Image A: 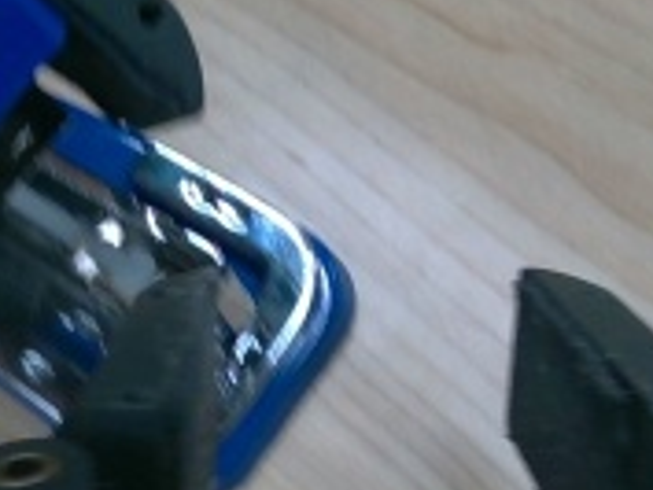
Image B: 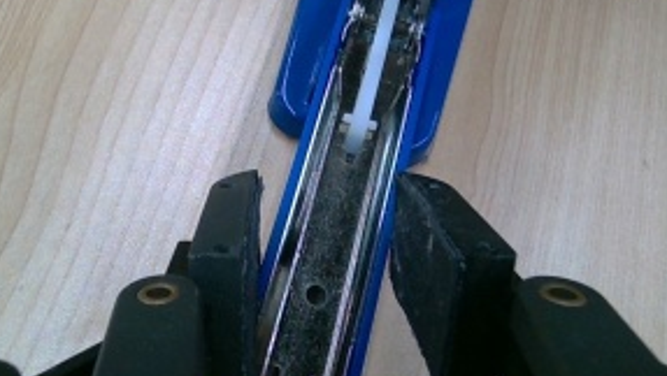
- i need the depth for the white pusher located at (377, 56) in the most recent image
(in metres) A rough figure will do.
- ~0.11m
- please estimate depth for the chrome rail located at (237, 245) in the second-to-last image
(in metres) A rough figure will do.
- ~0.15m
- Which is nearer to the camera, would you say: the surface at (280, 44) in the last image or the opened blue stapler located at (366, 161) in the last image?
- The opened blue stapler located at (366, 161) in the last image
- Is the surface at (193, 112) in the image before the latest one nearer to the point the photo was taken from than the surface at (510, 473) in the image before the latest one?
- Yes
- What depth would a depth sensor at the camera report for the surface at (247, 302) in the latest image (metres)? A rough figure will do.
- ~0.08m
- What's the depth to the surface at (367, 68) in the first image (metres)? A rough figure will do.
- ~0.18m
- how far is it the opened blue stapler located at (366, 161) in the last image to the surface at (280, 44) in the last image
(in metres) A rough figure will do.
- ~0.08m
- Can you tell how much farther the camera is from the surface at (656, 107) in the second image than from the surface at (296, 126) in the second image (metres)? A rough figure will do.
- ~0.03m
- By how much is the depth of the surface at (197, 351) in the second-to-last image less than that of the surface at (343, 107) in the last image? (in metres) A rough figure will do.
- 0.03m
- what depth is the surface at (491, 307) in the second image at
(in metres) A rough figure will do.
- ~0.08m
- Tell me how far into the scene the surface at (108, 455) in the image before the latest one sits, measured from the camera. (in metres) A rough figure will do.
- ~0.06m
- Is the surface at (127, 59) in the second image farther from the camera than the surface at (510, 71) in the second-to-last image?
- No
